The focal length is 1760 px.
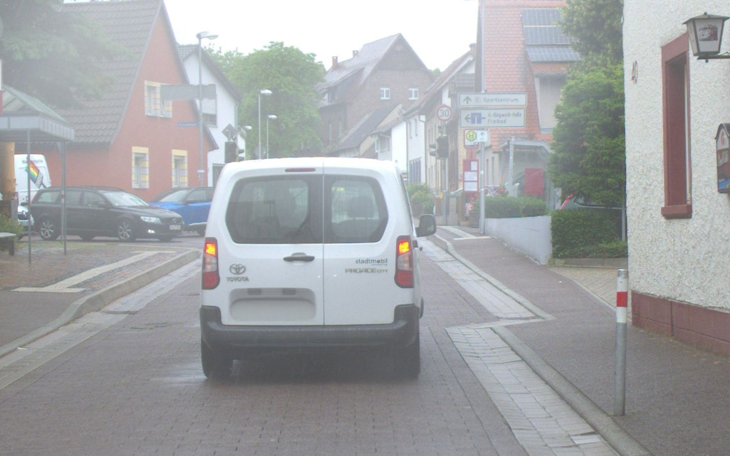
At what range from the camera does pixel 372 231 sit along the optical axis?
44.4ft

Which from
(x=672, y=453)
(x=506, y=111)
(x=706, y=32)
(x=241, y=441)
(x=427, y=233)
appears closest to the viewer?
(x=672, y=453)

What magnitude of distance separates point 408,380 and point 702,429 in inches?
128

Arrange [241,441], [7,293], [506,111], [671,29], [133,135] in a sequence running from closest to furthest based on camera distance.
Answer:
1. [241,441]
2. [671,29]
3. [7,293]
4. [506,111]
5. [133,135]

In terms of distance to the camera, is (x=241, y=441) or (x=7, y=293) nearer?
(x=241, y=441)

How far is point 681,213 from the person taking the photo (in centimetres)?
1644

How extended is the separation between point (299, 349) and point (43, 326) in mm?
6387

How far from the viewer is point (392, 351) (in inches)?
531

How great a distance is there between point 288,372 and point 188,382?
944 millimetres

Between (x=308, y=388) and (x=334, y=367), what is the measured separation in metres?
0.39

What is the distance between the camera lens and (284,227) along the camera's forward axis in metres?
13.6

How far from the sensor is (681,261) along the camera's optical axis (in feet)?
54.2

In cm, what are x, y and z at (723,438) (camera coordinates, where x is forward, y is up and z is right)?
(1025, -122, 208)

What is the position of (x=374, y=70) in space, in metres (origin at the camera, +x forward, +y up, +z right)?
(13.46, 1.20, 0.07)

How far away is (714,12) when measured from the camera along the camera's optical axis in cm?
1464

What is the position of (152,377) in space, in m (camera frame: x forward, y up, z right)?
(14.52, -1.23, -1.76)

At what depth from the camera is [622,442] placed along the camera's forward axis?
10.5 metres

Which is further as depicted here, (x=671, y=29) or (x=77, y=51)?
(x=77, y=51)

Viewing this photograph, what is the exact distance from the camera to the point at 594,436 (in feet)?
36.0

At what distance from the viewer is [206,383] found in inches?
536

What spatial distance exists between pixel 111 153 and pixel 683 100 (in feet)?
142

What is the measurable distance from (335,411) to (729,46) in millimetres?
4058

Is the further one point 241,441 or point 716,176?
point 716,176
